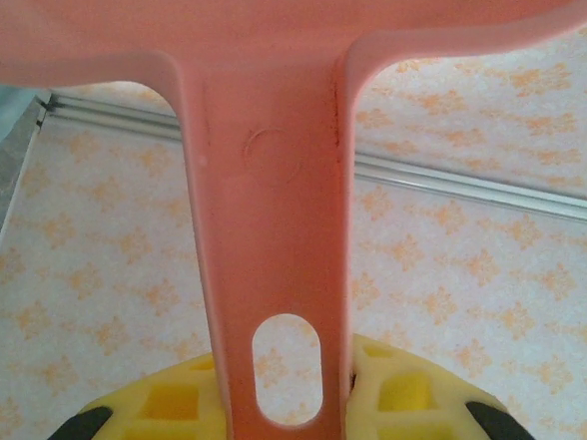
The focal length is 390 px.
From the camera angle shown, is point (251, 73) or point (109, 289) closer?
point (251, 73)

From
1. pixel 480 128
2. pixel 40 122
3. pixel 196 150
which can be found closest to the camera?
pixel 196 150

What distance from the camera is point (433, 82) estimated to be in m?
0.40

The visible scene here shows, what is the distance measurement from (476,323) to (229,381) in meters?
0.64

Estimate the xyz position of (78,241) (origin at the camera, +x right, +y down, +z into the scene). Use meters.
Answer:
(-0.341, 0.035, 0.610)

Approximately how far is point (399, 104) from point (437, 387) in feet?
1.41

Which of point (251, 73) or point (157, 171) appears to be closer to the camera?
point (251, 73)

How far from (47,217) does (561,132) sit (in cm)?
72.2

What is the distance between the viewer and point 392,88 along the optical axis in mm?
424

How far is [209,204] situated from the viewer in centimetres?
6.7

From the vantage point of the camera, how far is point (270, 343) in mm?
605

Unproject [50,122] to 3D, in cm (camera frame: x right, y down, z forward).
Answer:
(-39.8, -16.0, 62.5)

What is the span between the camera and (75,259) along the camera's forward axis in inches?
23.84

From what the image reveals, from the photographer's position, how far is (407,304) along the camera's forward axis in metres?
0.62

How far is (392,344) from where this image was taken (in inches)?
24.03

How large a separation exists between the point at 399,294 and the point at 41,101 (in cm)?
63.0

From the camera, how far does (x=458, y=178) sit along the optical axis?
62.2 cm

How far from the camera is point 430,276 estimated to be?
0.63 meters

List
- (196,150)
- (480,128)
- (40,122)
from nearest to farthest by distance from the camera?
(196,150)
(480,128)
(40,122)

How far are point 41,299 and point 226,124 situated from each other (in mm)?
665

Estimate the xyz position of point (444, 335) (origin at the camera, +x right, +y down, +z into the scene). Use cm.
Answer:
(23.4, 17.9, 61.5)

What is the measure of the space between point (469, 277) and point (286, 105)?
64.1 centimetres

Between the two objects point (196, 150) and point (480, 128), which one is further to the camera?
point (480, 128)
